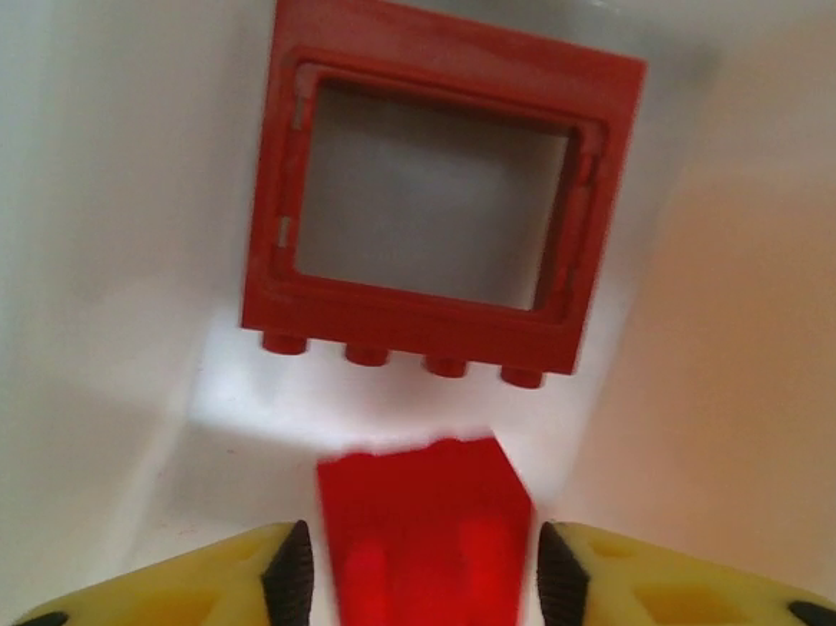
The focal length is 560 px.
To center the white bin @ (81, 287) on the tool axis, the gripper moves 8.0cm left and 2.8cm up.
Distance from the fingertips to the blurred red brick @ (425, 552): 0.1cm.
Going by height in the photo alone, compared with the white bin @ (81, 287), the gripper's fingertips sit lower.
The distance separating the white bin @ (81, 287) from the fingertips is 9.9cm.
